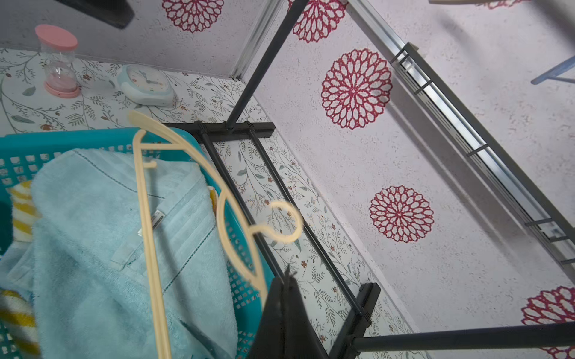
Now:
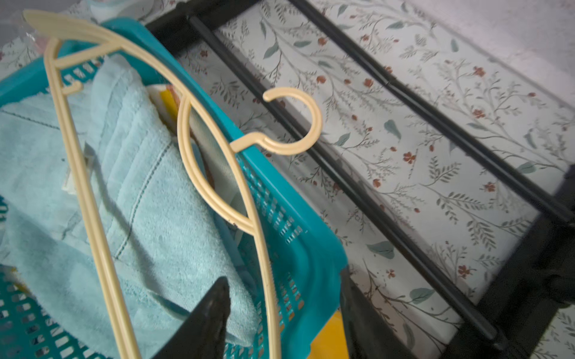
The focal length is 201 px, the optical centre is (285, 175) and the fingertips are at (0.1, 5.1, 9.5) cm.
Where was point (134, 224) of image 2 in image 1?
[184, 269]
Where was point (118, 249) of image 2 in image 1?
[166, 284]
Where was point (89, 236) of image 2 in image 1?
[148, 271]
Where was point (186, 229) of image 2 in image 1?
[216, 279]
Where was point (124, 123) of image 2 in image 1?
[194, 203]
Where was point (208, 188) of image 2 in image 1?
[234, 253]
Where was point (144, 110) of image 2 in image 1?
[208, 200]
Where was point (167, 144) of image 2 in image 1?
[214, 223]
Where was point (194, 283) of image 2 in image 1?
[213, 315]
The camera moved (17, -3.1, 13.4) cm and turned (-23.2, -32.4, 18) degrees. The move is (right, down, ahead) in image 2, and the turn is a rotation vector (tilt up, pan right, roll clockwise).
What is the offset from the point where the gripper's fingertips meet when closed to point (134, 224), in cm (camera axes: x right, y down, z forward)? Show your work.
In image 1: (184, 269)
Lens distortion: small
Corrected for the turn = (184, 269) rotated by (23.2, 32.4, -18) degrees = (324, 183)
Shift in x = 324 - 134 = 190 px
Pixels from centre = 324 - 285 = 39 px
Depth = (focal length × move right - pixels from centre × move ahead) / shift = (201 × 17 - 39 × 13.4) / 190 = (3417 - 522.6) / 190 = 2894.4 / 190 = 15.2 cm
Right of the camera ≈ -11.4 cm
Down from the camera ≈ 3.5 cm
Offset = (right, down, depth) - fingertips = (-11.4, 3.5, 15.2) - (0.1, 5.1, 9.5) = (-11.5, -1.6, 5.7) cm
Is that point where the fingertips would close? no
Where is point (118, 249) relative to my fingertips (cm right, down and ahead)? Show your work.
In image 1: (166, 284)
Lens distortion: small
Corrected for the turn = (166, 284) rotated by (23.2, 32.4, -18) degrees = (315, 195)
Shift in x = 315 - 118 = 197 px
Pixels from centre = 315 - 285 = 30 px
Depth = (focal length × move right - pixels from centre × move ahead) / shift = (201 × 17 - 30 × 13.4) / 197 = (3417 - 402) / 197 = 3015 / 197 = 15.3 cm
Right of the camera ≈ -12.7 cm
Down from the camera ≈ 5.2 cm
Offset = (right, down, depth) - fingertips = (-12.7, 5.2, 15.3) - (0.1, 5.1, 9.5) = (-12.8, 0.1, 5.8) cm
Is that point where the fingertips would close? no
